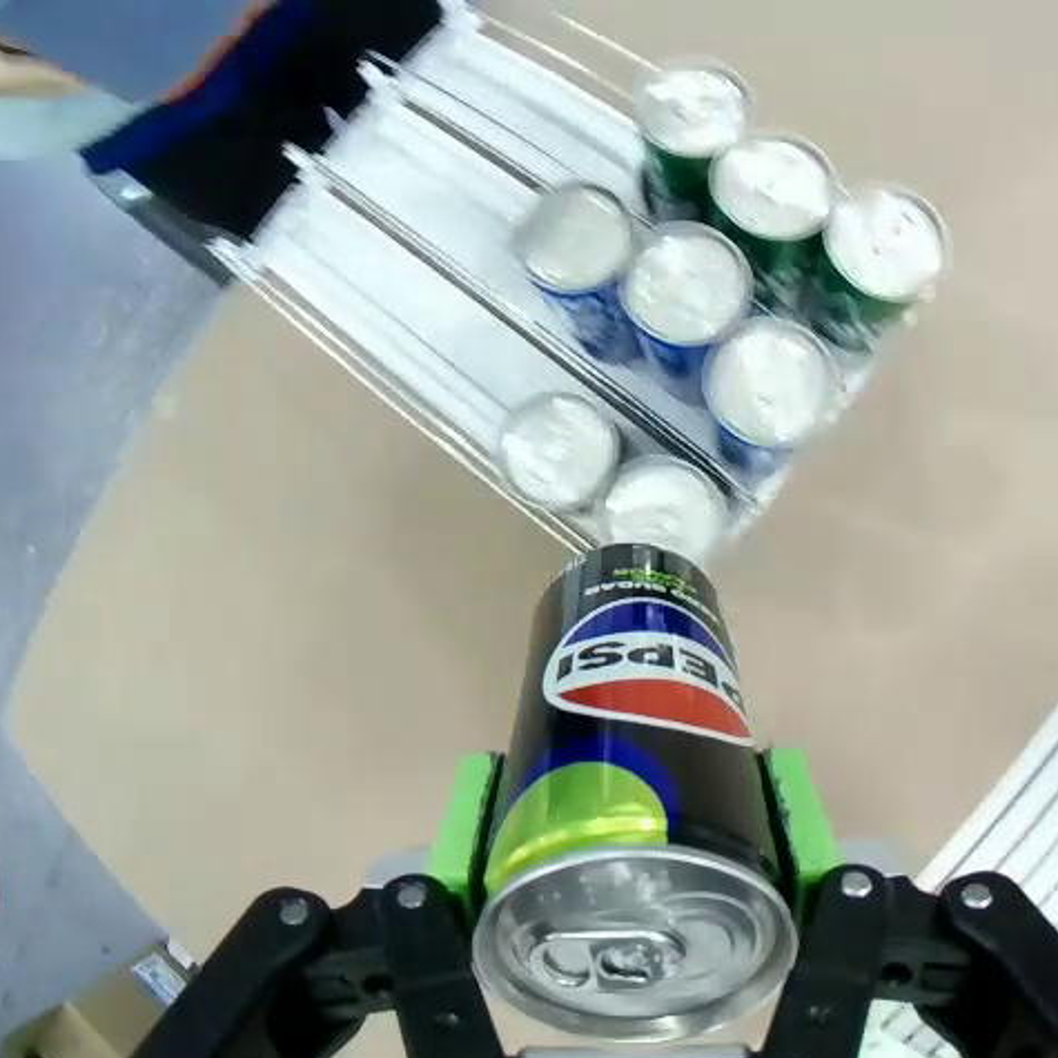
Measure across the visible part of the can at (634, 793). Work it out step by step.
True span ≈ 4.2 cm
Edges: (505, 774), (769, 814)
Apparent span = √((769 − 505)² + (814 − 774)²) = 267 px
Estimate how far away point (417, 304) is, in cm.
46.8
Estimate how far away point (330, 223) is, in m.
0.476
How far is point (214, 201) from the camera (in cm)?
54.3
